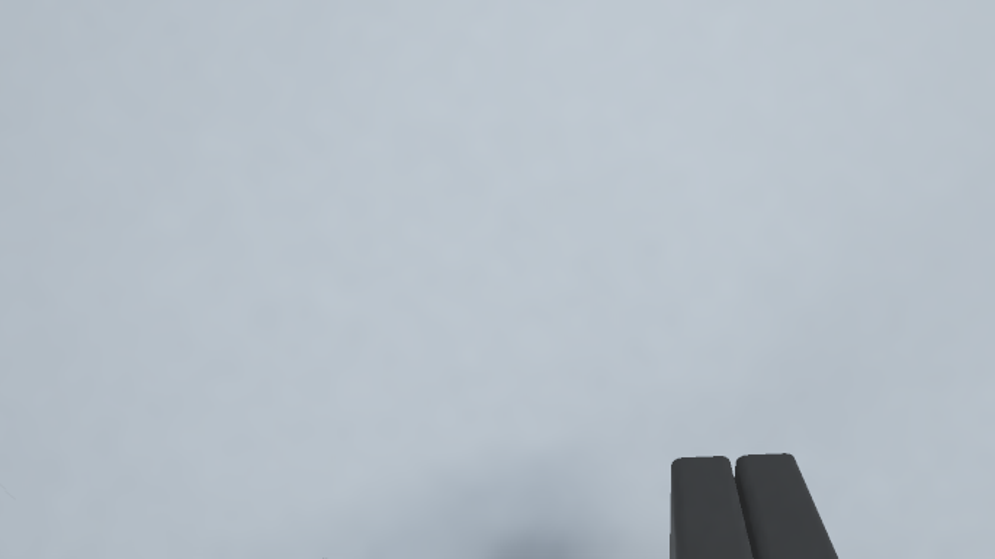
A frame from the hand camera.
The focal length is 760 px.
### What's the approach distance from the fingertips to point (693, 129)?
A: 170mm B: 25mm C: 90mm D: 48mm
B

### Sideways, where's point (693, 129) compared to the fingertips? In mm, please.
left 5mm

### How far should the fingers shift up or down, in the wrist frame, to be in line with point (693, 129)?
A: down 51mm B: up 51mm
B

